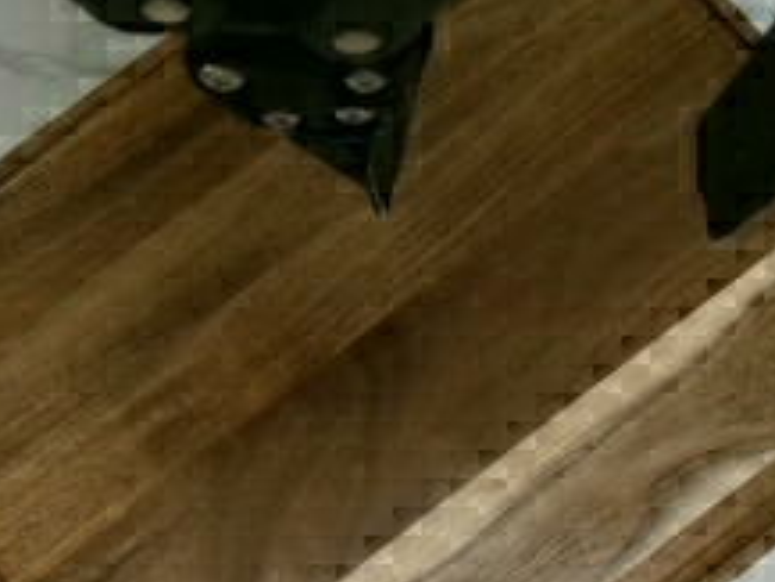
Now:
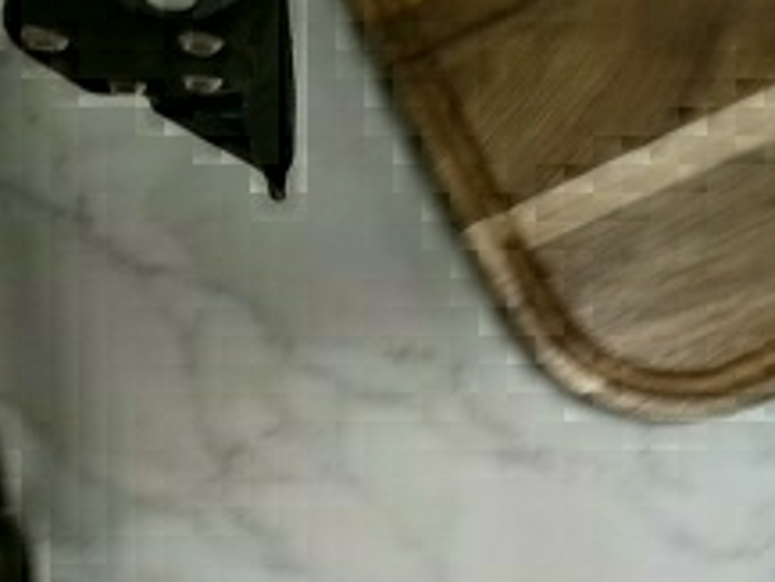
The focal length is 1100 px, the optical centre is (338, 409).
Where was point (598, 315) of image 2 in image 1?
out of view
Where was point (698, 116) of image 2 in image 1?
out of view
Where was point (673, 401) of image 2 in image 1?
out of view
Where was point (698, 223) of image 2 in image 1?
out of view
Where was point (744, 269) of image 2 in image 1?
out of view
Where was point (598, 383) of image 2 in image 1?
out of view
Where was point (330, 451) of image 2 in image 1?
out of view
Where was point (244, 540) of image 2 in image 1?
out of view
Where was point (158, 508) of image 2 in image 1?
out of view
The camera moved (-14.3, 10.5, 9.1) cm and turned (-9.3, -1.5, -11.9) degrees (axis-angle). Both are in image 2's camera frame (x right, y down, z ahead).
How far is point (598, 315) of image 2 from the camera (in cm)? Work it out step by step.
Match in image 1: out of view, so can't triangulate
Depth by eye ~ 34.7 cm
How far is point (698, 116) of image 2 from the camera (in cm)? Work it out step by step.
Match in image 1: out of view, so can't triangulate
Depth by eye ~ 34.5 cm
